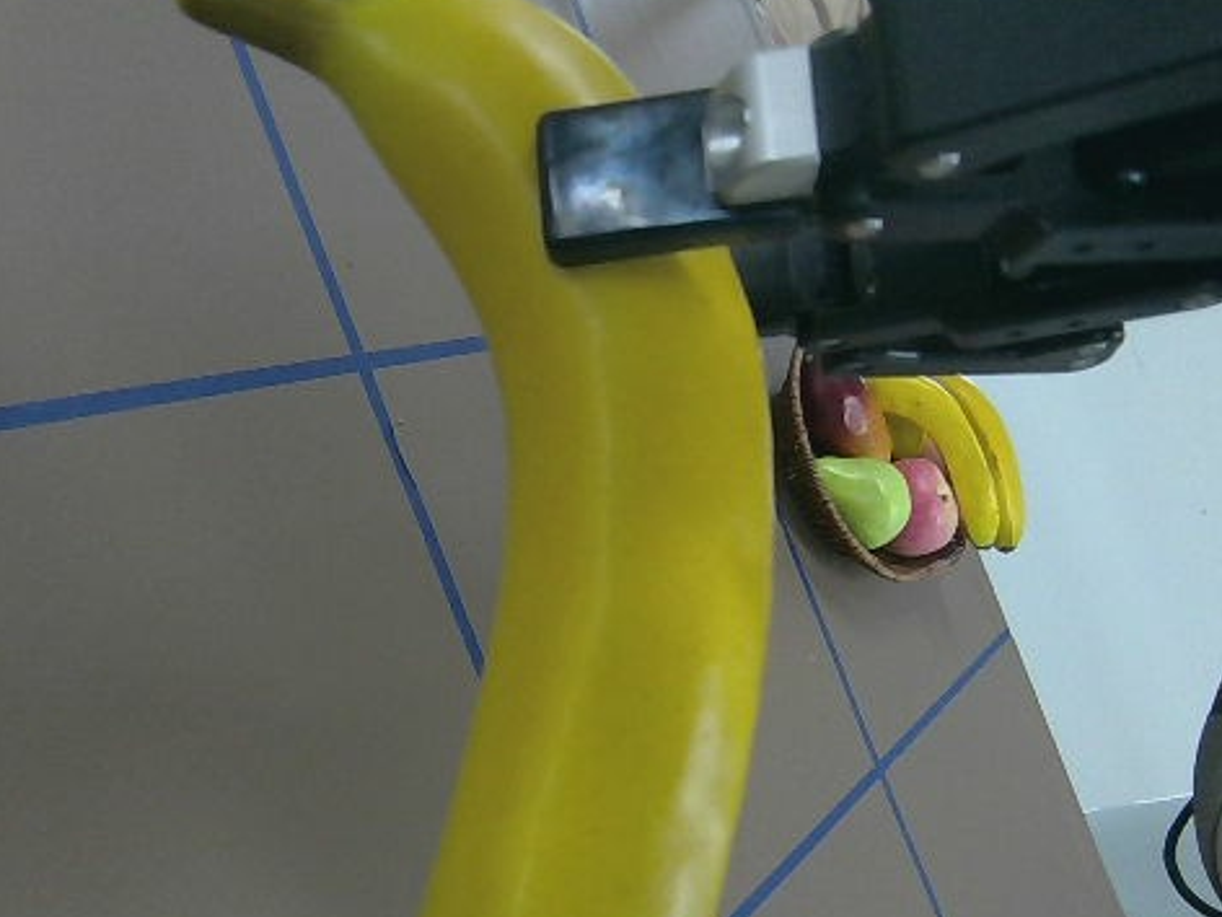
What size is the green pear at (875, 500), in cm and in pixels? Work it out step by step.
Real size ~ 7.1 cm
Endpoints: (851, 460), (896, 535)
Apparent size = sqrt((896 - 851)**2 + (535 - 460)**2) = 87 px
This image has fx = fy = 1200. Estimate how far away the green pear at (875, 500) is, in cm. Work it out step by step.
Distance = focal length * real size / apparent size = 1200 * 7.1 / 87 = 97.9 cm
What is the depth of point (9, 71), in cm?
54.7
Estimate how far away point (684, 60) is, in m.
1.09
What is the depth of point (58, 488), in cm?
50.3
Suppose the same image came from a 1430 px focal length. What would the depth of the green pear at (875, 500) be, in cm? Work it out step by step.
Distance = focal length * real size / apparent size = 1430 * 7.1 / 87 = 116.7 cm
